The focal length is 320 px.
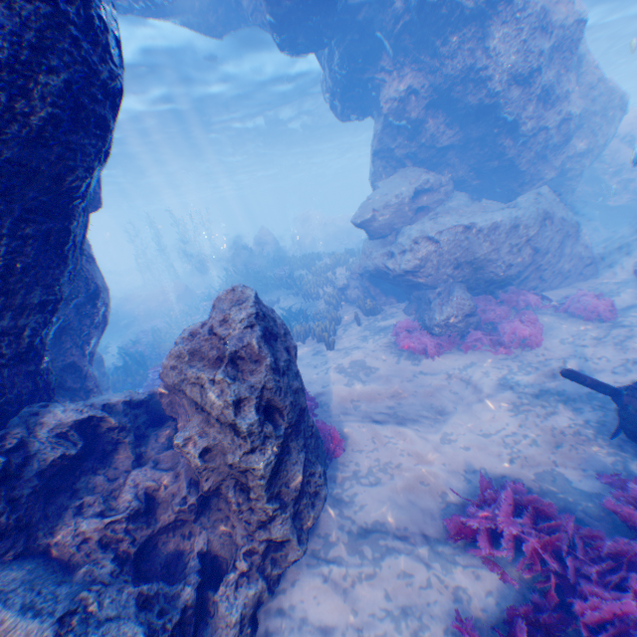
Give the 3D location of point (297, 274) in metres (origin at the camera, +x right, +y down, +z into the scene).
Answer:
(-1.33, -2.75, 19.75)

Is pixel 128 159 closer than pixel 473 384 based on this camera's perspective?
No

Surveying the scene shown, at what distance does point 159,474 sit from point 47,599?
1629mm

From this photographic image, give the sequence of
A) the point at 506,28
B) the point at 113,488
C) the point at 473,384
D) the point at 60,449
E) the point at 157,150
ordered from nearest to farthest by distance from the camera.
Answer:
the point at 60,449 < the point at 113,488 < the point at 473,384 < the point at 506,28 < the point at 157,150

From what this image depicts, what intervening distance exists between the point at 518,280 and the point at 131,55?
61.1 feet

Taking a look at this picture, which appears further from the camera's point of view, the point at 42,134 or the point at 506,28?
the point at 506,28

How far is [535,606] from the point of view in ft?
13.3

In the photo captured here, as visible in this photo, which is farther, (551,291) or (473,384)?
(551,291)

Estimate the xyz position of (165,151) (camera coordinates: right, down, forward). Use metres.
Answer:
(-13.66, -14.90, 28.47)

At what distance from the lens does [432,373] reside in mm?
9016

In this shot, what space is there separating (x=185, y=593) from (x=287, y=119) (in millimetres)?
30491

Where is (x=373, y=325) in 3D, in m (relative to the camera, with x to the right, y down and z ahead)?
(2.17, 0.29, 12.51)

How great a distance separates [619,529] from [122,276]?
51.0m

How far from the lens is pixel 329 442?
6.45 meters

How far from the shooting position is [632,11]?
20.1 metres

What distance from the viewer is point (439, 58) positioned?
10.1 m

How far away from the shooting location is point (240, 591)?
13.2 feet

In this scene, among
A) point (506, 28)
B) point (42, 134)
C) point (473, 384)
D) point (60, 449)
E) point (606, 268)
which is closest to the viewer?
point (42, 134)

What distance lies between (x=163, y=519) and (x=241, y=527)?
1.06m

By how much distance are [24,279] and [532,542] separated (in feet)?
24.2

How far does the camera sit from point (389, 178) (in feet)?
43.3

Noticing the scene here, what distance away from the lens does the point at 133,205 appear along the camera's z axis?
53375mm

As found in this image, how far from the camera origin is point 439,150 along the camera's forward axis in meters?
12.3
